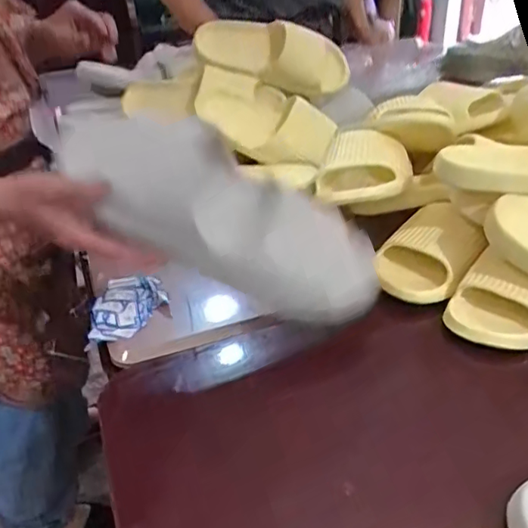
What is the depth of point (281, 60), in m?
0.840
